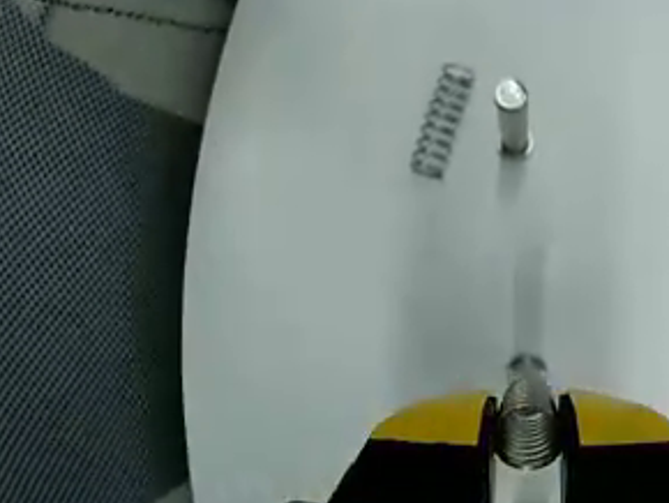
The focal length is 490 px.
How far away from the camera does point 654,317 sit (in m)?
0.174

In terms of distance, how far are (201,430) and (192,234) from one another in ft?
0.344

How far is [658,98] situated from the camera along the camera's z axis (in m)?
0.180

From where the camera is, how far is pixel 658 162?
0.178m

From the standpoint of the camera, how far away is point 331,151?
9.37 inches

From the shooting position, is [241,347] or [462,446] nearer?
[462,446]

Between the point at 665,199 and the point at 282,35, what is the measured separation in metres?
0.219

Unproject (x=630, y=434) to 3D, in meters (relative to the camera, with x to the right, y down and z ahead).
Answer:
(0.052, 0.037, 0.076)

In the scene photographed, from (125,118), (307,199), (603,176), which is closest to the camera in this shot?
(603,176)

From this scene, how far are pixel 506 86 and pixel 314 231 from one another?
11.7 cm

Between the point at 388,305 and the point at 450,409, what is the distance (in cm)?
11.8

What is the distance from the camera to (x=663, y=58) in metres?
0.180

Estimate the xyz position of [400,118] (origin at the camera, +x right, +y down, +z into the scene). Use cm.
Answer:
(3.0, -6.3, 22.6)

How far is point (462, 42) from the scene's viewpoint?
219 mm

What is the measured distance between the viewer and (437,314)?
8.27 inches

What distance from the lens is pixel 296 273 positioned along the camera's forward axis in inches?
9.37

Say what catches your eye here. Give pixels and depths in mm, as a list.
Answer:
- small spring [527,428]: 104 mm

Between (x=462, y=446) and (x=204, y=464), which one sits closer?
(x=462, y=446)
